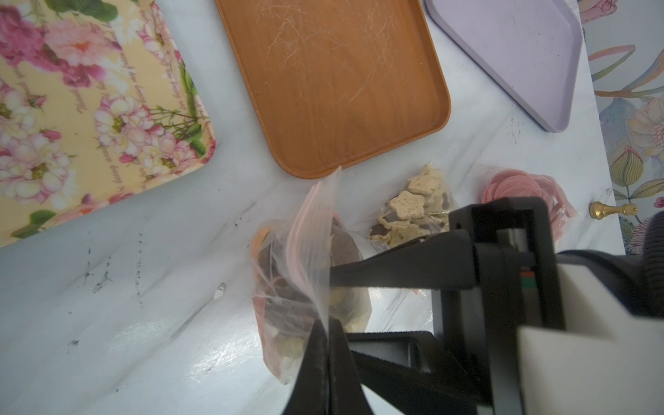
### Would point column 369, row 25 be more than 120 millimeters from the camera in this shot? Reply YES or NO.
YES

### Please report the distance between the lens and point column 436, row 237.
approx. 91 millimeters

### Point column 466, row 82 further away than point column 207, row 328? Reply YES or NO.
YES

### Quick one: depth of point column 183, row 292?
approx. 171 millimeters

### Between point column 147, row 206 and point column 602, row 48, which is nearer the lens?
point column 147, row 206

